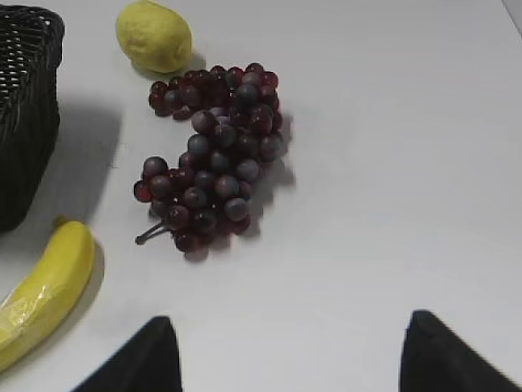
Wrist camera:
the bright yellow banana left/right from fingers (cm; positive means left) = +17.8
forward reach from the fingertips to the bright yellow banana (cm) = 21.8
